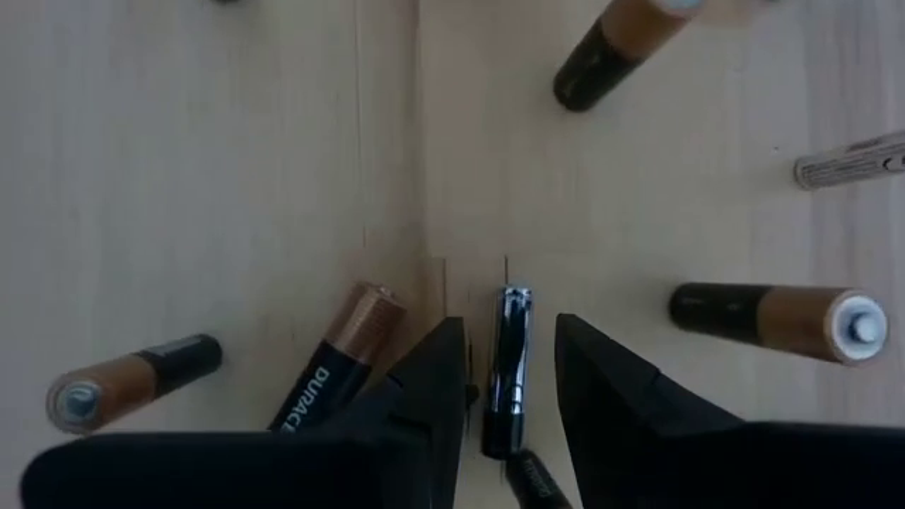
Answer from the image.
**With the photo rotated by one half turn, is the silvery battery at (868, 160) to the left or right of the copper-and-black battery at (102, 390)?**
Left

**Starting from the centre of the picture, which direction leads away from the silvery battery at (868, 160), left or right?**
Left

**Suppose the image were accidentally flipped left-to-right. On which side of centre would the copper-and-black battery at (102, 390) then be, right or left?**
Right

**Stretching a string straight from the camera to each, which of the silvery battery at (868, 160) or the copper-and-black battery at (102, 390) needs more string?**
The silvery battery

